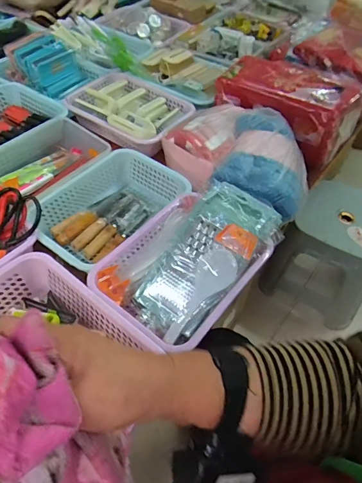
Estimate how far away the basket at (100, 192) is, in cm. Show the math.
Edge pixels: (48, 249), (159, 163)
True size ≈ 29.9 cm
Size in pixels = sqrt((159 - 48)^2 + (249 - 163)^2) = 140 px
Focal length ≈ 370 px
Depth = focal length * true size / size in pixels = 370 * 29.9 / 140 = 79.0 cm
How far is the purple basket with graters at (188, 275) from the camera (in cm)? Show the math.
Edge pixels: (249, 195), (140, 329)
True size ≈ 30.9 cm
Size in pixels = sqrt((249 - 140)^2 + (329 - 195)^2) = 173 px
Depth = focal length * true size / size in pixels = 370 * 30.9 / 173 = 66.1 cm
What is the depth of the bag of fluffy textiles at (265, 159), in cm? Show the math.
Edge pixels: (233, 144), (307, 189)
True size ≈ 19.4 cm
Size in pixels = sqrt((307 - 233)^2 + (189 - 144)^2) = 87 px
Depth = focal length * true size / size in pixels = 370 * 19.4 / 87 = 82.5 cm
